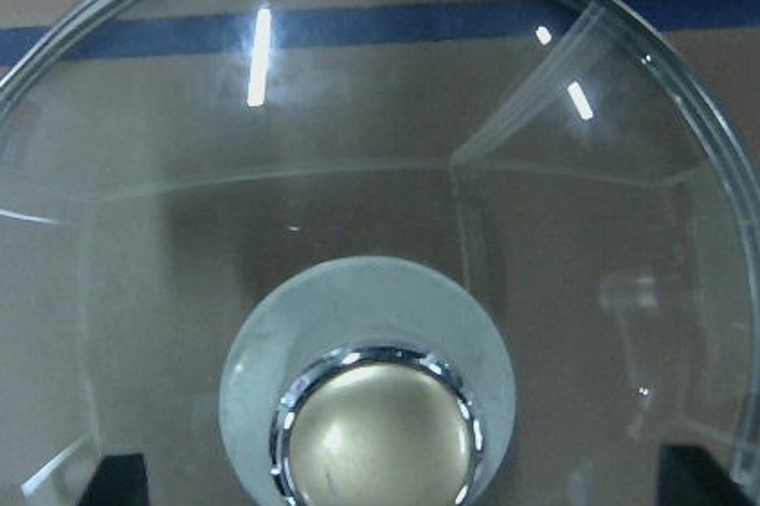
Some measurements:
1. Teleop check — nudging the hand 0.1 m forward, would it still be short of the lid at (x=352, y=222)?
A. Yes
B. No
B
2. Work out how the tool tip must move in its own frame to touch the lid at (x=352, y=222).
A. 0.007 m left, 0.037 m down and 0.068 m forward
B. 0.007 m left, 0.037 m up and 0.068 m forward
B
